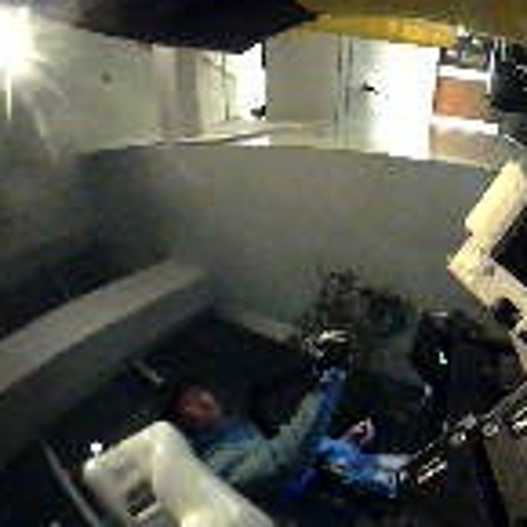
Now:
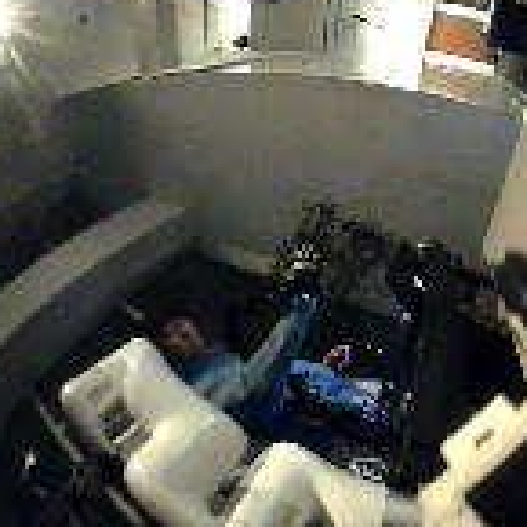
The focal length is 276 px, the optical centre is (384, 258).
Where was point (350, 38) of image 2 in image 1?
[361, 109]
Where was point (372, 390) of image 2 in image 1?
[396, 467]
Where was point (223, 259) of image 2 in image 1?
[241, 323]
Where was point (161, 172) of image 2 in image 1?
[182, 235]
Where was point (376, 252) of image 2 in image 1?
[394, 319]
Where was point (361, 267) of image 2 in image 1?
[380, 333]
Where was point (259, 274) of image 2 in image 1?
[277, 340]
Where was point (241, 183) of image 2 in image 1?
[260, 250]
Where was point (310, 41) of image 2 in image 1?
[323, 113]
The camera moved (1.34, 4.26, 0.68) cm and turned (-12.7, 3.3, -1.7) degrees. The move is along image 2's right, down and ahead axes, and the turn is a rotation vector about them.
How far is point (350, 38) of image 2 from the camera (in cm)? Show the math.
Match in image 1: (361, 109)
Lens distortion: too large to triangulate
Depth by eye ≈ 359.1 cm
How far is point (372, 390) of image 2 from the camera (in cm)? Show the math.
Match in image 1: (396, 467)
Lens distortion: too large to triangulate
Depth by eye ≈ 90.0 cm
